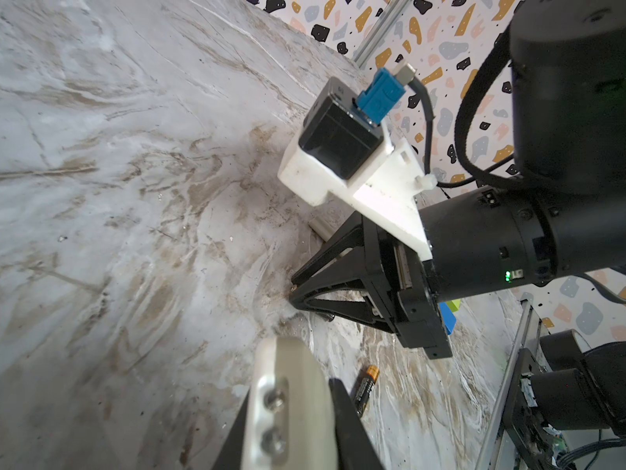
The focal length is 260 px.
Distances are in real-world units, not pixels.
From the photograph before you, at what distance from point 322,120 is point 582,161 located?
9.8 cm

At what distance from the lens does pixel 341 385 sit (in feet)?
0.28

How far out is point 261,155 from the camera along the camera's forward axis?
28.9 centimetres

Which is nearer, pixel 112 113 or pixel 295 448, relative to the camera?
pixel 295 448

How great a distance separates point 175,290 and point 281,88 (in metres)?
0.34

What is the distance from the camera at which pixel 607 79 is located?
0.287 ft

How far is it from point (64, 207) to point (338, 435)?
18.4 centimetres

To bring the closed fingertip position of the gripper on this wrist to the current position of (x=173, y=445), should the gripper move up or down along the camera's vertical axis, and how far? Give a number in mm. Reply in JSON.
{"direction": "down", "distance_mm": 45}

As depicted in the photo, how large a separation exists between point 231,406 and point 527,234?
184mm

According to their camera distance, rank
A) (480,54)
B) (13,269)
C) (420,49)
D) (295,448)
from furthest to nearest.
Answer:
(420,49) > (480,54) > (13,269) > (295,448)

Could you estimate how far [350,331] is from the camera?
9.52 inches

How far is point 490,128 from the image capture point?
65.0 cm

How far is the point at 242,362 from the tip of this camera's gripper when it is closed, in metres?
0.09

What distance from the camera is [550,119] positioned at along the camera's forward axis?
0.10 metres

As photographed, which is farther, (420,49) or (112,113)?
(420,49)

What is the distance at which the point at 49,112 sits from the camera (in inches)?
6.61

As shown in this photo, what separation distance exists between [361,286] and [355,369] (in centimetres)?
9.7

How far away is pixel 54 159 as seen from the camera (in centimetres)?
15.6

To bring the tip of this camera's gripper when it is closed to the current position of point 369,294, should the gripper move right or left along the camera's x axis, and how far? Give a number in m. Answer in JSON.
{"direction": "right", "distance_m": 0.043}

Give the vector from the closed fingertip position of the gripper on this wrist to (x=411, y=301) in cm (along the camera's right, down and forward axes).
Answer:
(5.7, -2.3, 4.5)

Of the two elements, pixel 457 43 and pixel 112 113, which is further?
pixel 457 43

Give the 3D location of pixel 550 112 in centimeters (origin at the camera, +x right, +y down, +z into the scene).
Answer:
(8.3, -4.0, 10.2)

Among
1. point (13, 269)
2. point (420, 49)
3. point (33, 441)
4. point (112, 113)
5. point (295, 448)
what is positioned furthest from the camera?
point (420, 49)

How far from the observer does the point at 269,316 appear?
0.646 feet

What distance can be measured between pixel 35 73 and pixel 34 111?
0.04 m

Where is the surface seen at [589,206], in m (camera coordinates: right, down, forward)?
(0.126, -0.012, 0.132)

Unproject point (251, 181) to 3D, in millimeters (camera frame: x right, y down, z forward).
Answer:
(-61, -48, 257)
